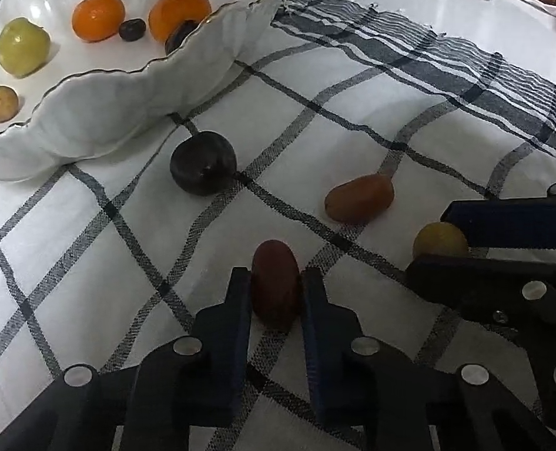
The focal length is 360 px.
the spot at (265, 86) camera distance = 20.1 cm
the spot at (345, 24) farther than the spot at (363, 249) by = 10.1 cm
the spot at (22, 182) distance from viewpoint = 17.0 cm
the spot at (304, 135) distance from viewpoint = 17.7 cm
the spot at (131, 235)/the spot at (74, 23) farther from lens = the spot at (74, 23)
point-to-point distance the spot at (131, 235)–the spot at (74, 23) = 20.6 cm
